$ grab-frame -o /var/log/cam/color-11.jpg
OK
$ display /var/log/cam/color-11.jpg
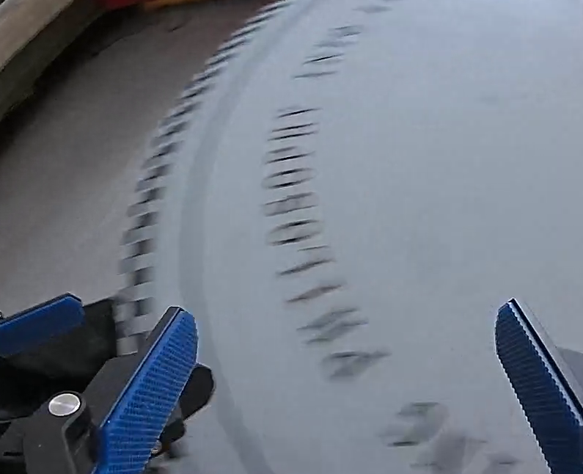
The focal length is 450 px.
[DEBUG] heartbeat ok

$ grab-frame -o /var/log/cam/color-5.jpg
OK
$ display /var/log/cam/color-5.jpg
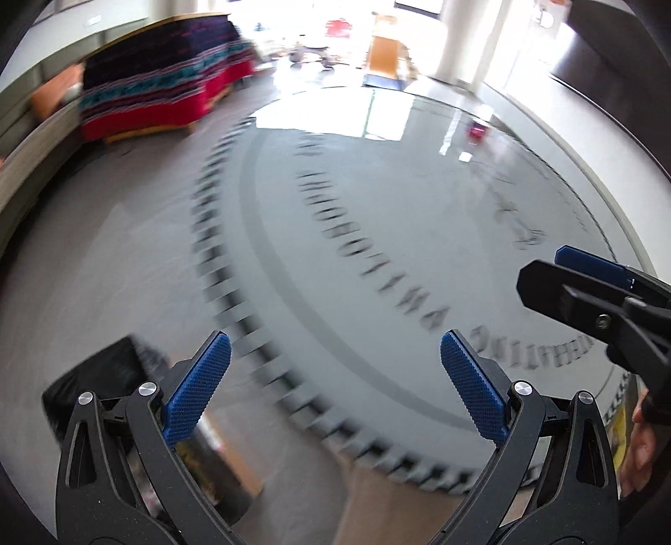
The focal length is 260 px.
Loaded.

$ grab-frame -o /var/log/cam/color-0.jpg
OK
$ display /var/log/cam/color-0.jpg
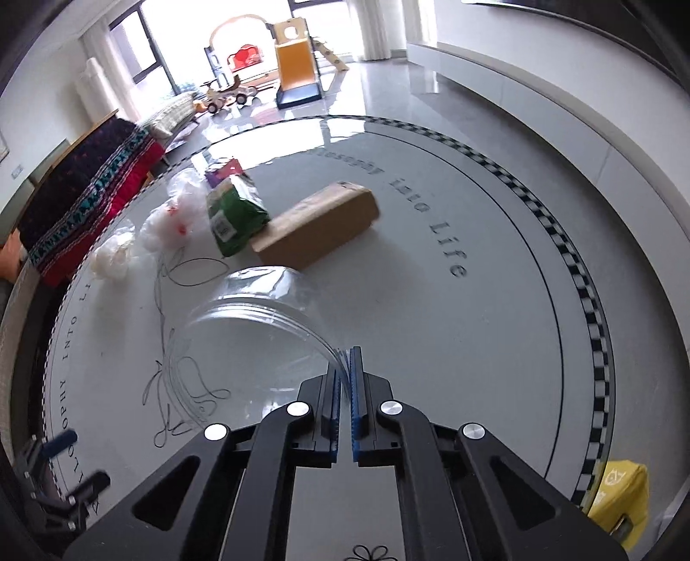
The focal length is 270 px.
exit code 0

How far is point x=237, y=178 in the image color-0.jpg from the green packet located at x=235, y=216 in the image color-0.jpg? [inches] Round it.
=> Approx. 2 inches.
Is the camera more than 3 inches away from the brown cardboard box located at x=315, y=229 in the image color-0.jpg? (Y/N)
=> Y.
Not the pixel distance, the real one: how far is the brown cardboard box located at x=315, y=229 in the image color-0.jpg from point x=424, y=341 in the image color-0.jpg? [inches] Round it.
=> Approx. 4 inches.
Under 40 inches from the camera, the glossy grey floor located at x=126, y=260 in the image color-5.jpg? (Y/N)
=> Y.
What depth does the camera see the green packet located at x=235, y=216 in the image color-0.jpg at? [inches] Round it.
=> Approx. 8 inches.
